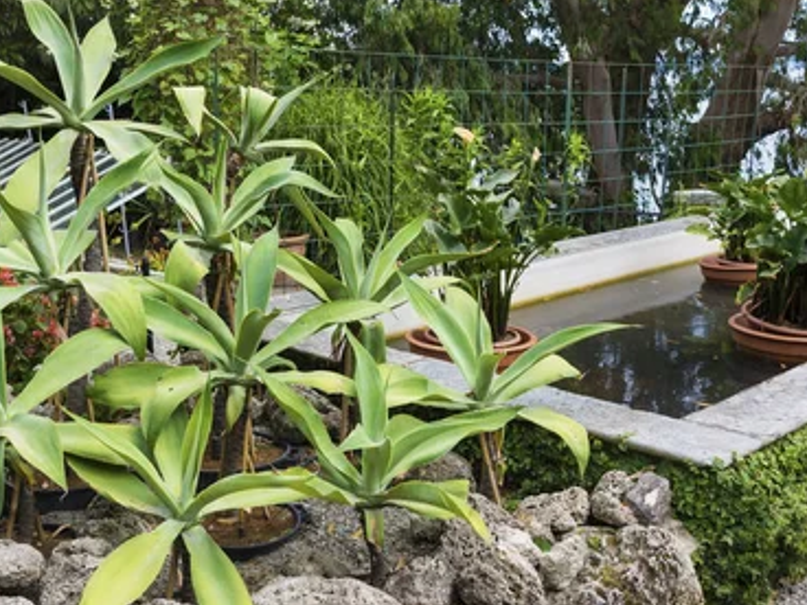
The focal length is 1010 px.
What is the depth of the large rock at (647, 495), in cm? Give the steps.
Edges: (647, 471), (647, 525)
Real size ≈ 12.8 cm
Size in the image = 525 - 471 = 54 px
Distance from the camera = focal length × real size / size in the image = 1010 × 12.8 / 54 = 239.4 cm
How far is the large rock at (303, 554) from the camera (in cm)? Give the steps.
Edges: (237, 565), (367, 553)
Real size ≈ 27.6 cm
Size in the image = √((367 - 237)² + (565 - 553)²) = 131 px
Distance from the camera = focal length × real size / size in the image = 1010 × 27.6 / 131 = 212.8 cm
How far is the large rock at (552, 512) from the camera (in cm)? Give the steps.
Edges: (515, 517), (590, 501)
Real size ≈ 17.3 cm
Size in the image = √((590 - 515)² + (517 - 501)²) = 77 px
Distance from the camera = focal length × real size / size in the image = 1010 × 17.3 / 77 = 226.9 cm
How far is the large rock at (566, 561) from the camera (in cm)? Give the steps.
Edges: (541, 577), (588, 548)
Real size ≈ 11.2 cm
Size in the image = √((588 - 541)² + (577 - 548)²) = 55 px
Distance from the camera = focal length × real size / size in the image = 1010 × 11.2 / 55 = 205.7 cm
